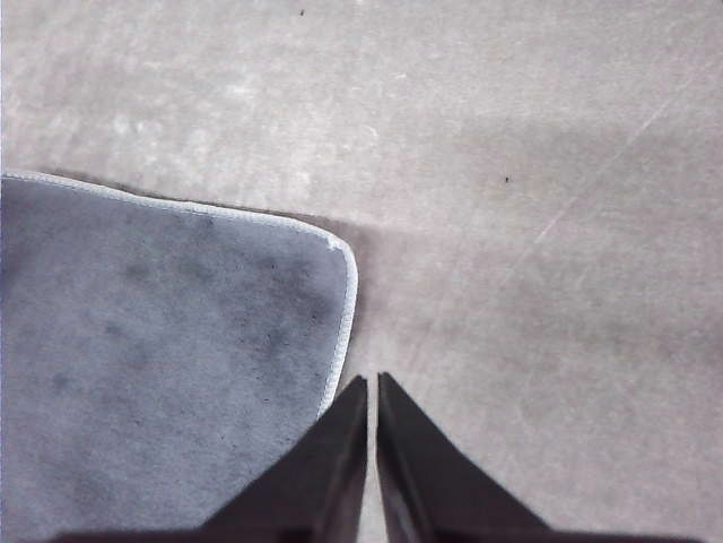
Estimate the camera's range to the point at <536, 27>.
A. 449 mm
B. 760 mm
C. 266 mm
C.
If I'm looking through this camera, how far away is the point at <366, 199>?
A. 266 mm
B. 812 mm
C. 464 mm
A.
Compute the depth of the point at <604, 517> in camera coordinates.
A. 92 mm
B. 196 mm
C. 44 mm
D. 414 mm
B.
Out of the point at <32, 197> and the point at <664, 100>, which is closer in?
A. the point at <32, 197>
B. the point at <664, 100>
B.
